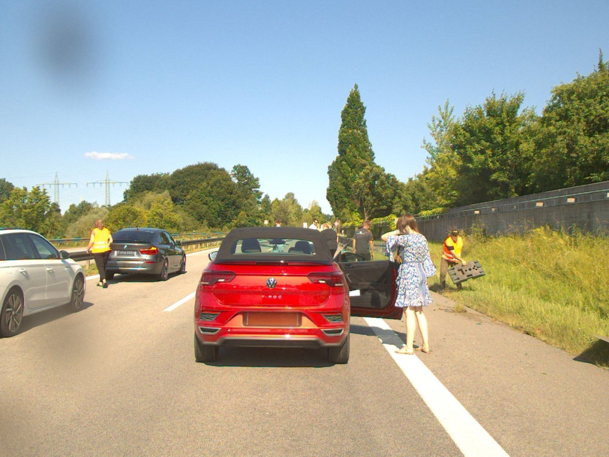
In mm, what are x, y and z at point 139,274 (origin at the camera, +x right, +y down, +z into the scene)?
(-4708, 1251, 18370)

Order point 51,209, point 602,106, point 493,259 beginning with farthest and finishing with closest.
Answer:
point 51,209, point 493,259, point 602,106

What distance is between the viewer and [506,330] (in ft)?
33.4

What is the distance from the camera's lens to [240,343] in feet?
22.7

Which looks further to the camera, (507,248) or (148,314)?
(507,248)

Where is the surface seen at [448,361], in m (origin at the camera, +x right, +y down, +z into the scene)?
(1.70, 1.51, 7.66)

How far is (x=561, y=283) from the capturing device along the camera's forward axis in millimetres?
15295

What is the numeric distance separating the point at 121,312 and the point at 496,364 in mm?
6940

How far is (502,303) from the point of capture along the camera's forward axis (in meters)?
12.1

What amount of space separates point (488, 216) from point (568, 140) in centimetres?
808

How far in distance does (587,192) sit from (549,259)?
7.13ft

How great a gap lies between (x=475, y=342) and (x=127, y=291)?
363 inches

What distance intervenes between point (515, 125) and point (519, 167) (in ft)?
6.76

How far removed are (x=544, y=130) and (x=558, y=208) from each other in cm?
259

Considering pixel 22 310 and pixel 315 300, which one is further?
pixel 22 310

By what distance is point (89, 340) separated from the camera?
8.75m

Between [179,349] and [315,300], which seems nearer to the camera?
[315,300]

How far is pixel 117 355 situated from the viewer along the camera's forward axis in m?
7.73

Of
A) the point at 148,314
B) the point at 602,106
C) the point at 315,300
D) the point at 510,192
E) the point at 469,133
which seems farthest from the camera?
the point at 469,133

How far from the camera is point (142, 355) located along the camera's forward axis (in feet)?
25.5

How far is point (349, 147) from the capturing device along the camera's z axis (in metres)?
63.8

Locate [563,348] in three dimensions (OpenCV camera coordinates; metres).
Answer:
(3.46, 1.52, 8.63)

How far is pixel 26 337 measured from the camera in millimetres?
8823
